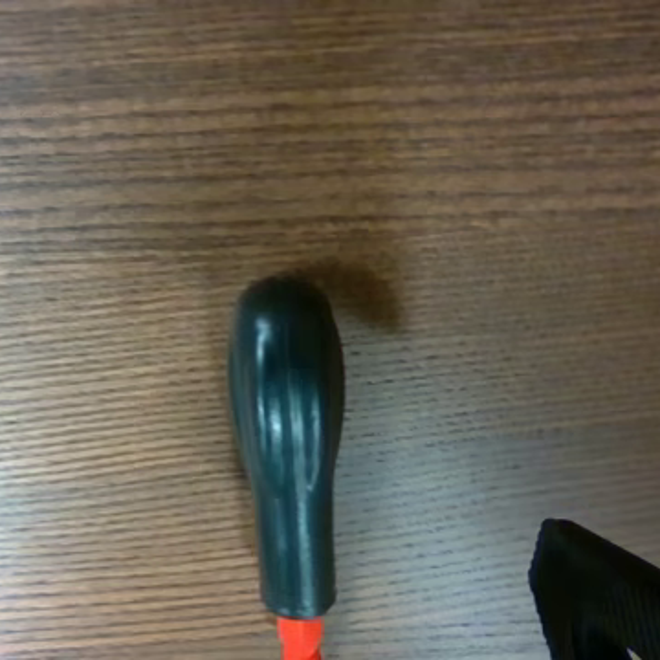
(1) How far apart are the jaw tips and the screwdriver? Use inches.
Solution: 1.3
